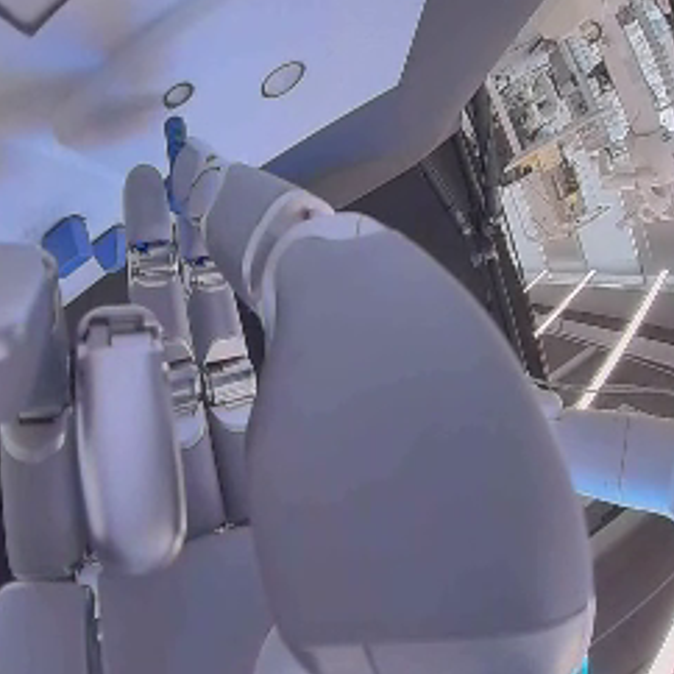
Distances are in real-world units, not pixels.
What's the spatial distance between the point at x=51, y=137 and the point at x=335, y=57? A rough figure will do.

0.13m

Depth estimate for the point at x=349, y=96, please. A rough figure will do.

0.23m

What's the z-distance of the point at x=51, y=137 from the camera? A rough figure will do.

0.10m

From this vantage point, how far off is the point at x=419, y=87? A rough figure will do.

0.29m

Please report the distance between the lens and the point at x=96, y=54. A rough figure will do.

0.08m

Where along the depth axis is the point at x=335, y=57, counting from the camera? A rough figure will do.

0.17m

